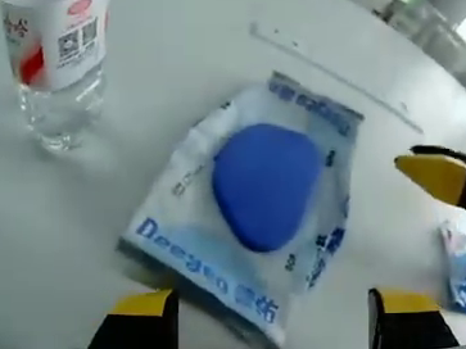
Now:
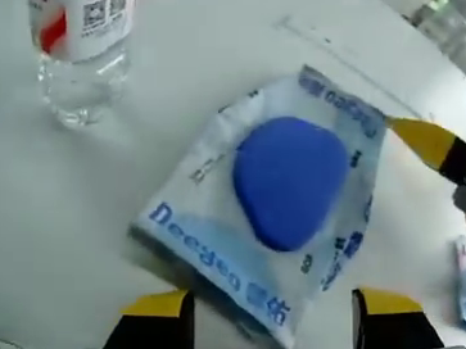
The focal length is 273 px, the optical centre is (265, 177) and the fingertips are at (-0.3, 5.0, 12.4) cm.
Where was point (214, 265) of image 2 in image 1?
[201, 271]
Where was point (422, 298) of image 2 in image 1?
[415, 286]
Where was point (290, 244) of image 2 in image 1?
[272, 245]
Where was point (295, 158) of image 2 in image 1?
[271, 163]
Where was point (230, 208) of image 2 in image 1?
[212, 216]
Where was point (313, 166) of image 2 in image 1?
[288, 169]
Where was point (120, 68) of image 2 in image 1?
[96, 92]
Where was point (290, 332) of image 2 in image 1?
[280, 329]
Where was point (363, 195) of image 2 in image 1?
[341, 192]
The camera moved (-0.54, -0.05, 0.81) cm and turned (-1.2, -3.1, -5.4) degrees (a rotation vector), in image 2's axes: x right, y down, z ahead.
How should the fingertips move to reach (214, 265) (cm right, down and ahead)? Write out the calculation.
Match in image 1: (201, 271)
Lens distortion: small
Without the rotation = (201, 271) rotated by (1.2, 3.1, 5.4) degrees = (209, 258)
Shift in y = 258 - 265 = -7 px, too small to triangulate
Depth: about 12.4 cm
Right of the camera: about -2.4 cm
Down from the camera: about 4.2 cm
From the fingertips = (right, down, depth) - fingertips = (-2.4, 4.2, 12.4) - (-0.3, 5.0, 12.4) = (-2.1, -0.8, 0.0) cm
If I closed now, would that point be between the fingertips? maybe
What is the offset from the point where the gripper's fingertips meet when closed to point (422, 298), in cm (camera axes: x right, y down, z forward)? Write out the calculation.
Match in image 1: (415, 286)
Lens distortion: too large to triangulate
Depth: about 19.2 cm
Right of the camera: about 13.7 cm
Down from the camera: about 10.5 cm
From the fingertips = (right, down, depth) - fingertips = (13.7, 10.5, 19.2) - (-0.3, 5.0, 12.4) = (14.0, 5.5, 6.8) cm
If I closed now, would that point be between the fingertips? no
